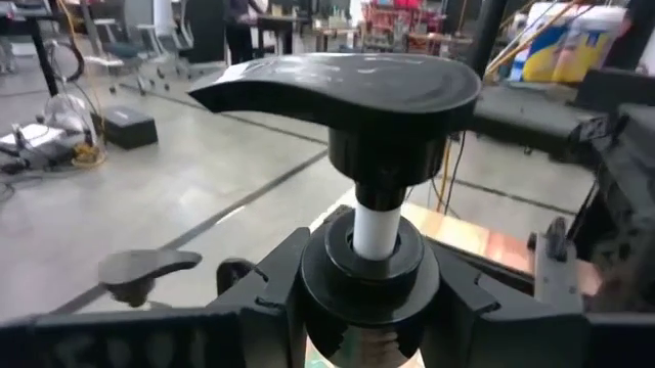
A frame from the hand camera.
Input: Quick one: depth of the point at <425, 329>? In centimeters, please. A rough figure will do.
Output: 8
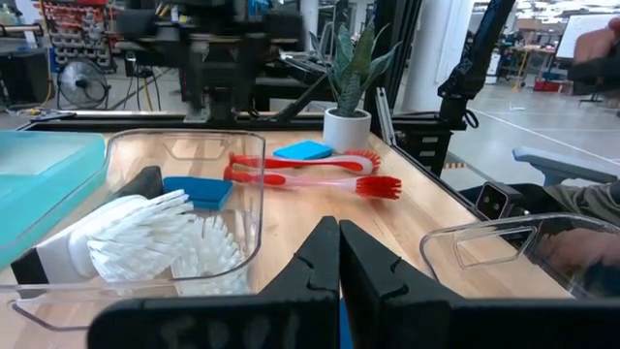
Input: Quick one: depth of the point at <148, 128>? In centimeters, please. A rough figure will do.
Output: 73
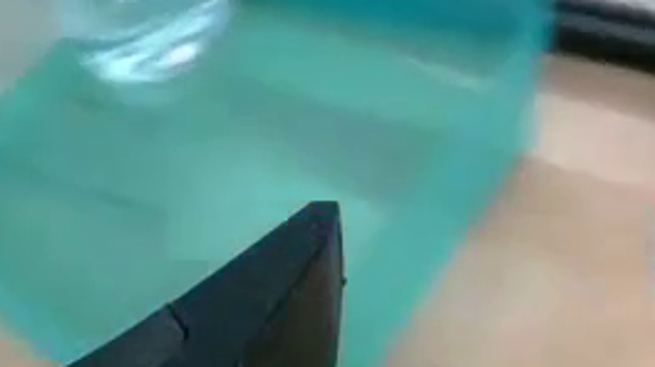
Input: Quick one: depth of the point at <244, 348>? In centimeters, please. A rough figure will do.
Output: 7
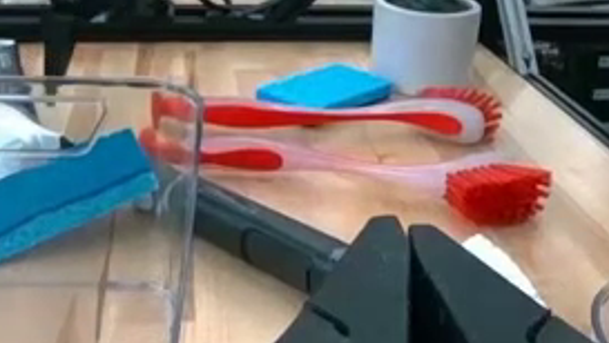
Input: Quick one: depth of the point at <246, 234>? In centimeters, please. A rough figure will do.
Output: 40
